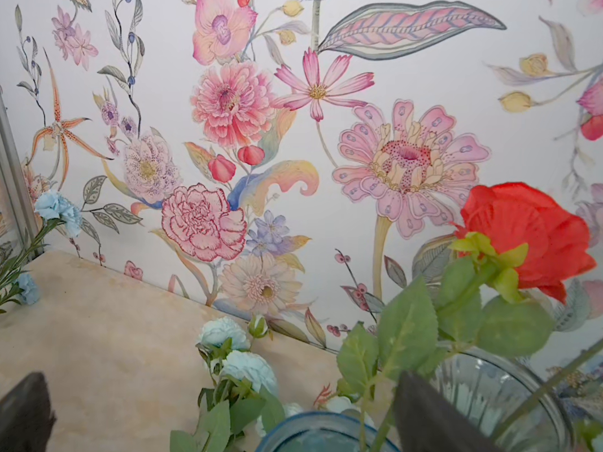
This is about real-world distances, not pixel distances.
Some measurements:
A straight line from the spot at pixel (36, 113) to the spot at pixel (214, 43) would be 39cm long.
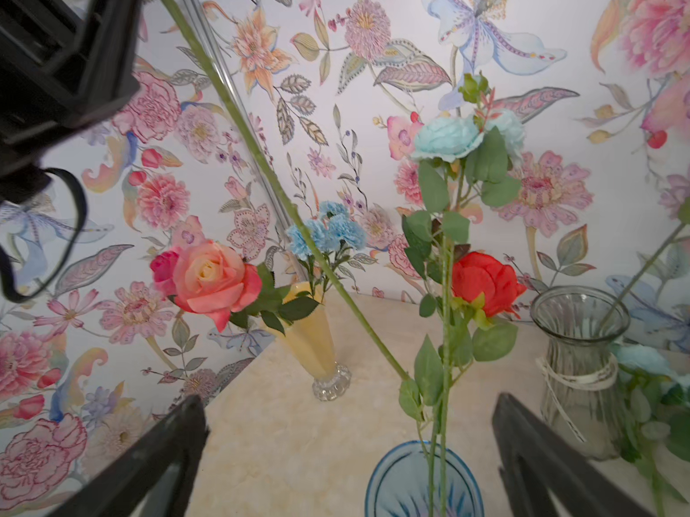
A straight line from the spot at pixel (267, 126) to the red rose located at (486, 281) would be 77cm long.
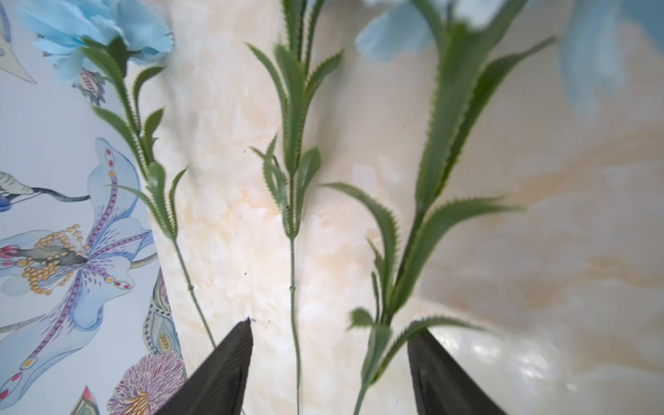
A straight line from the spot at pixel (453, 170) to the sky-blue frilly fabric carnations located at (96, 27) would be 19cm long.
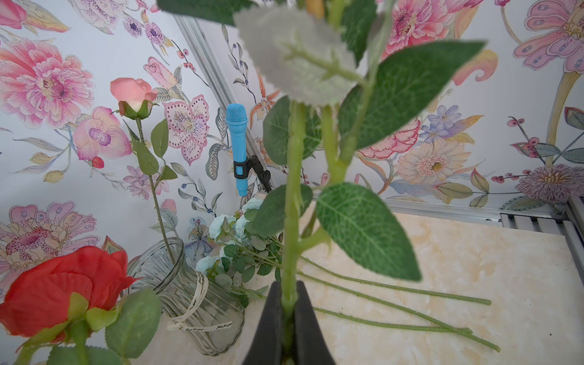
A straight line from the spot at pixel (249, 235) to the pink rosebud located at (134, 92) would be 36cm long.
